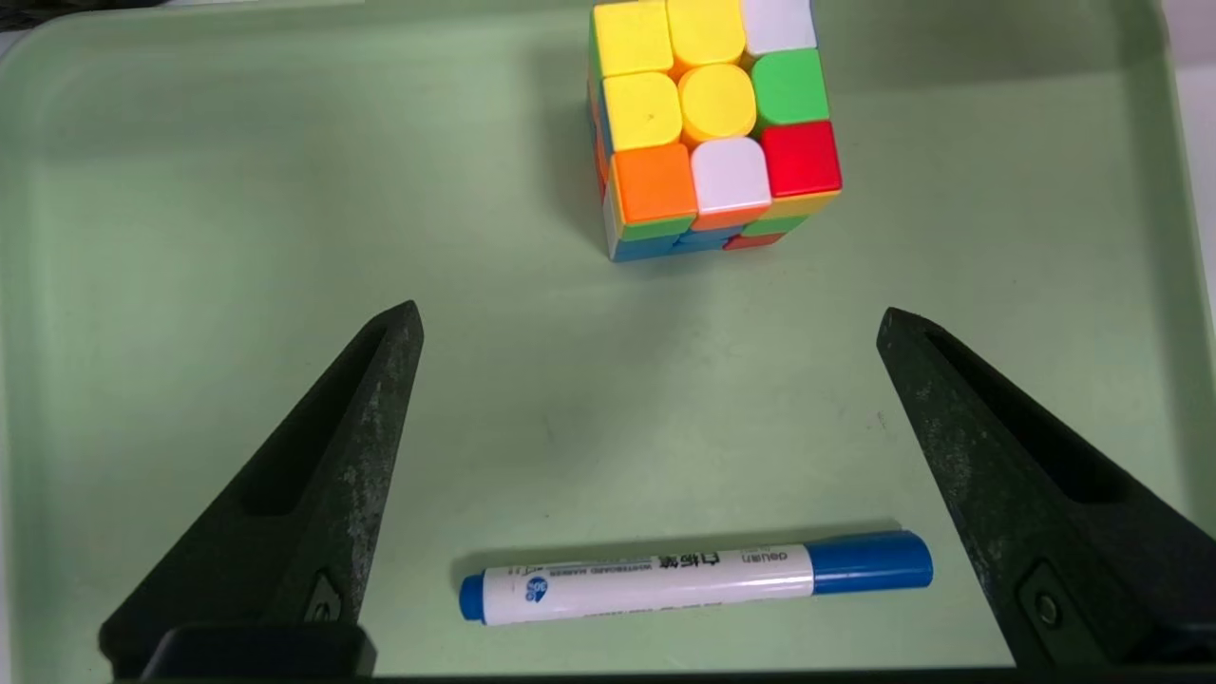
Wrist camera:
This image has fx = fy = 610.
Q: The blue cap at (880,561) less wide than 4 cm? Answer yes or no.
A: yes
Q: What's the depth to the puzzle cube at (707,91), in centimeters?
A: 15.0
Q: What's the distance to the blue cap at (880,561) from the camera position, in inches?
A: 7.4
